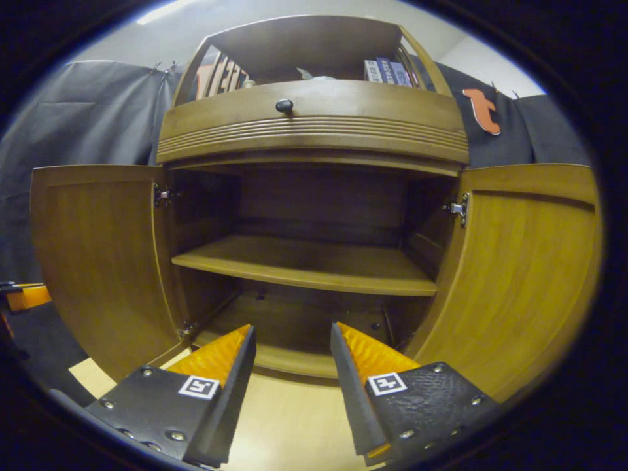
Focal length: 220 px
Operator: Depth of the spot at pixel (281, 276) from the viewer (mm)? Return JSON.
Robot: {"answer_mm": 356}
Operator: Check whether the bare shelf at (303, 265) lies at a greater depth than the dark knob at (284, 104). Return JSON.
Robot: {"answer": true}
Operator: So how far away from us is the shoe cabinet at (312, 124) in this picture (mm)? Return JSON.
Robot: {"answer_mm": 257}
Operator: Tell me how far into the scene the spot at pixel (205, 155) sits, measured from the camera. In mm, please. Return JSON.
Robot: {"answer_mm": 290}
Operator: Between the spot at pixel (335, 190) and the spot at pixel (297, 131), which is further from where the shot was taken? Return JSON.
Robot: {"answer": "spot at pixel (335, 190)"}
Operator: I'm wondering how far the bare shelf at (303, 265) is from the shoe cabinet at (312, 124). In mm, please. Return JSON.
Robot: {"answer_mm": 289}
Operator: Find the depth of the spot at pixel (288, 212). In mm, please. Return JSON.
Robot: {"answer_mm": 606}
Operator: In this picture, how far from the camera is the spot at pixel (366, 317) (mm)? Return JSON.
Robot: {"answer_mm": 653}
